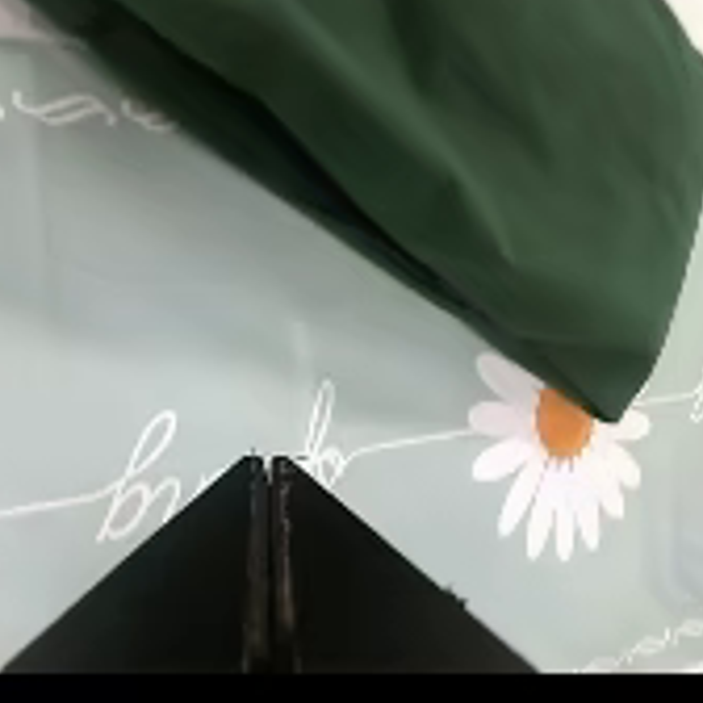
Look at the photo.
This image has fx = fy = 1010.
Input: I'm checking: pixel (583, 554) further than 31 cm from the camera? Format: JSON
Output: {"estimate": true}
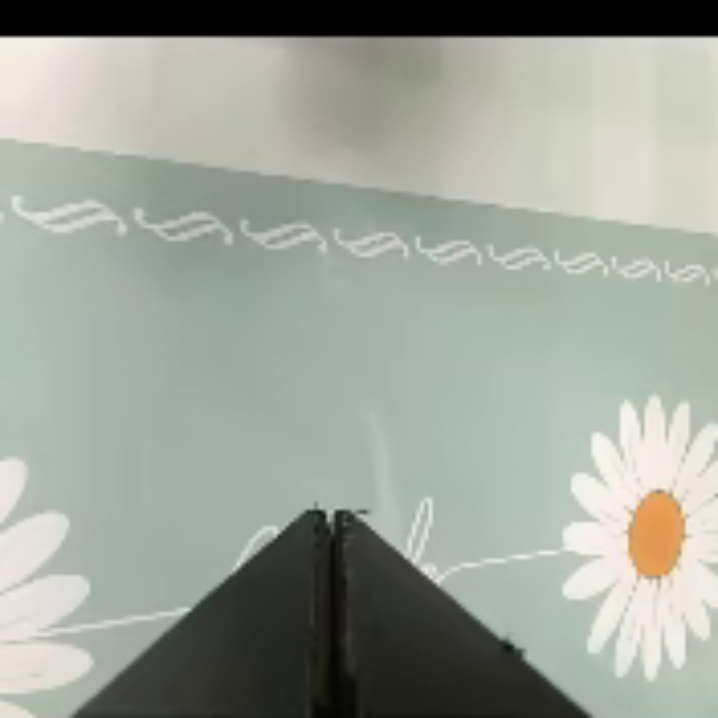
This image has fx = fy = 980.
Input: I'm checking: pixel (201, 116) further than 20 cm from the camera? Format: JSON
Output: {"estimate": true}
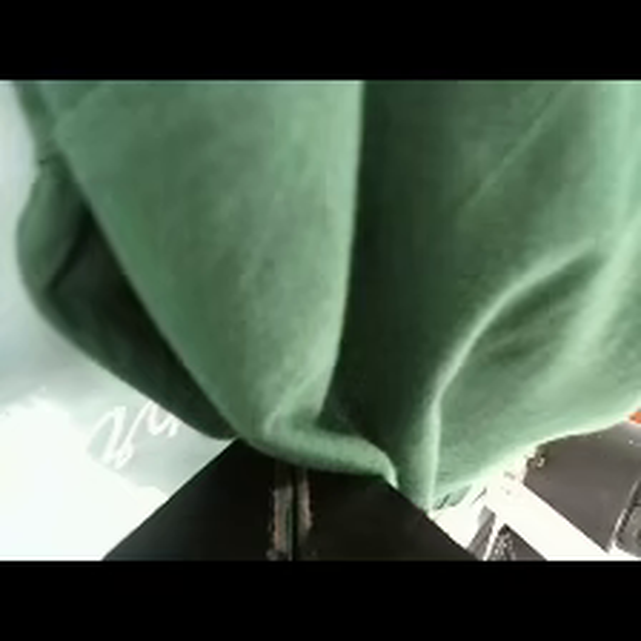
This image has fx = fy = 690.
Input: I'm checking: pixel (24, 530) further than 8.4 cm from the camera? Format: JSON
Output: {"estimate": true}
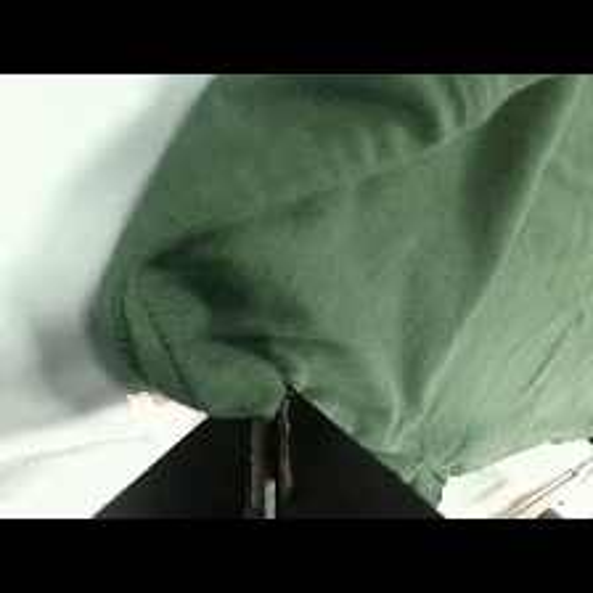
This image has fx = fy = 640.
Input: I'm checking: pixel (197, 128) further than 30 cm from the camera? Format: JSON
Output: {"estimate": false}
